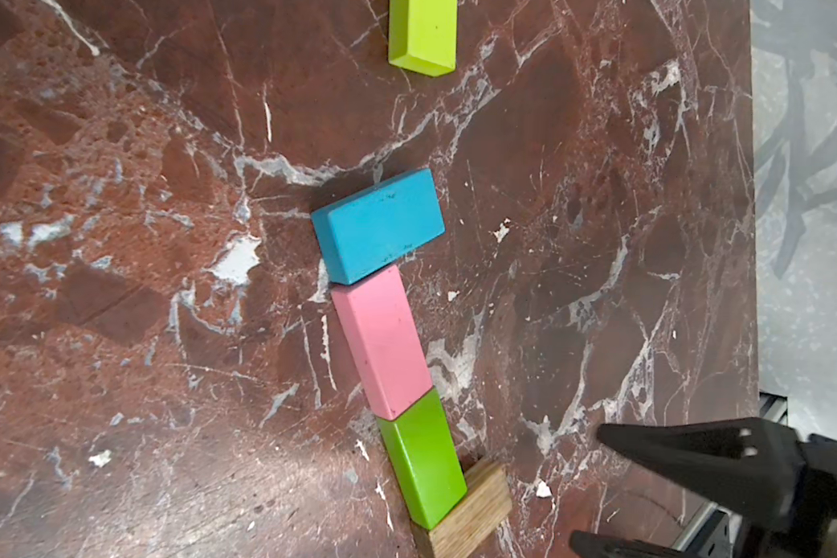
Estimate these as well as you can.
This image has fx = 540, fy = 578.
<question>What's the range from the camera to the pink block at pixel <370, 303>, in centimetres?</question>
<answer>23.0 centimetres.</answer>
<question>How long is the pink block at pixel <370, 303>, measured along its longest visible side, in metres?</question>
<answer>Around 0.060 metres long.</answer>
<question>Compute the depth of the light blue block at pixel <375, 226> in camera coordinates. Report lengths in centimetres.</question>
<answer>23.0 centimetres, roughly.</answer>
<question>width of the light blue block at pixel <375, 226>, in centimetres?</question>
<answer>Close to 3.2 centimetres.</answer>
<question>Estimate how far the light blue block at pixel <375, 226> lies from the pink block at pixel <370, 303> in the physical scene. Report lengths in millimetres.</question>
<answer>Around 31 millimetres, point to point.</answer>
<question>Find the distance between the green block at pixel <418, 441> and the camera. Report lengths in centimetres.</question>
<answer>25.3 centimetres or so.</answer>
